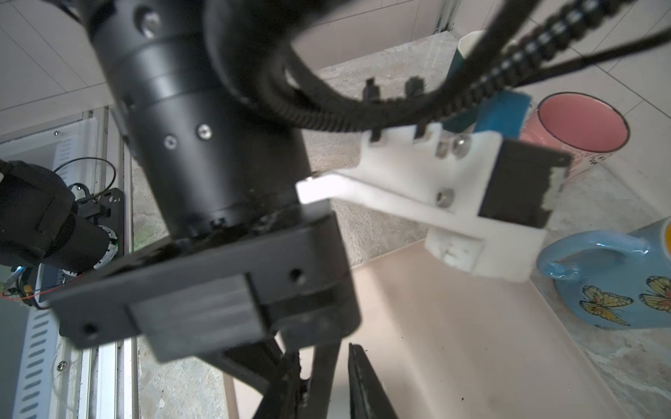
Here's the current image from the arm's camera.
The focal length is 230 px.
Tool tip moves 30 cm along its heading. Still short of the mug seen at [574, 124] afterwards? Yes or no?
No.
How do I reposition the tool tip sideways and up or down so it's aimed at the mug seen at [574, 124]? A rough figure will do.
31 cm right and 6 cm up.
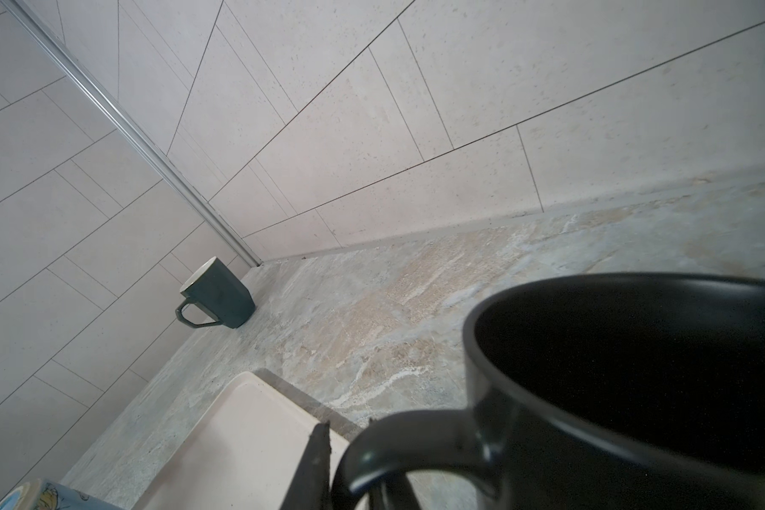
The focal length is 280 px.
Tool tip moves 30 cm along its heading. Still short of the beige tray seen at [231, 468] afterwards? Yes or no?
No.
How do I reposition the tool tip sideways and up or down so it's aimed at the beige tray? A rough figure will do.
11 cm left and 19 cm down.
